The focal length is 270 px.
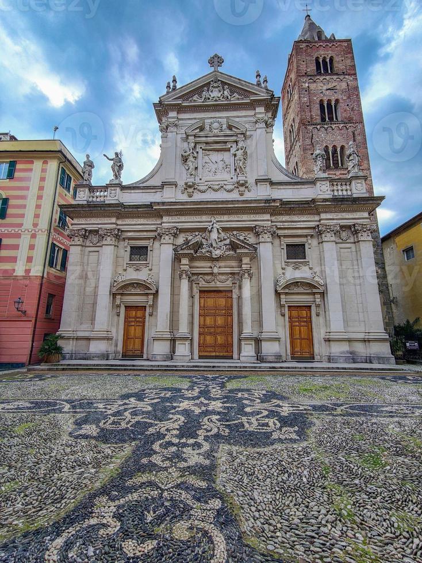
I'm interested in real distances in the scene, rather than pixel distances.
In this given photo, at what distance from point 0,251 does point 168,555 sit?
65.1 feet

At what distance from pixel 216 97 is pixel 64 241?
14.4 metres

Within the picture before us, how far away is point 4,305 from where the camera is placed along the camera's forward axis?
15906 mm

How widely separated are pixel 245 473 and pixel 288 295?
1313cm

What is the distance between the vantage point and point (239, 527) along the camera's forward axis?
81.6 inches

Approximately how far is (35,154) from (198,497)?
862 inches

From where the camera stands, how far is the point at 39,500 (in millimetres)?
2416

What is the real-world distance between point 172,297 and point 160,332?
2089mm

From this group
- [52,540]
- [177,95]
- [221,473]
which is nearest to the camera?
[52,540]

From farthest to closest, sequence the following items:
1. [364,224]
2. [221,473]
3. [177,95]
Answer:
[177,95], [364,224], [221,473]

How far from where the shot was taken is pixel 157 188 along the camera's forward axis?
17.3 metres

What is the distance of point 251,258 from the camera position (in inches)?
605

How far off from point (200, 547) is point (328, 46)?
1539 inches

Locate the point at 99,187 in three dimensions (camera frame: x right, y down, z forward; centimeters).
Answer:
(-719, -604, 1716)

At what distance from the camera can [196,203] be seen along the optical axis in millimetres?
16047

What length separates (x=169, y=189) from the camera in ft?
55.0

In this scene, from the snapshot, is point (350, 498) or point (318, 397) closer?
point (350, 498)

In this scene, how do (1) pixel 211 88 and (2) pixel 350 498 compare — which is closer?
(2) pixel 350 498

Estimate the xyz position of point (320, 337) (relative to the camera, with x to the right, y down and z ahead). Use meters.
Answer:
(6.10, 3.12, 14.88)

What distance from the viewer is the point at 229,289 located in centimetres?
1561

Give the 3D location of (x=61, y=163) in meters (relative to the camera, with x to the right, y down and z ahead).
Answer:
(-10.28, -8.11, 18.31)

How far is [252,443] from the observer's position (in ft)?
12.2

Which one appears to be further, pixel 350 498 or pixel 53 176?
pixel 53 176
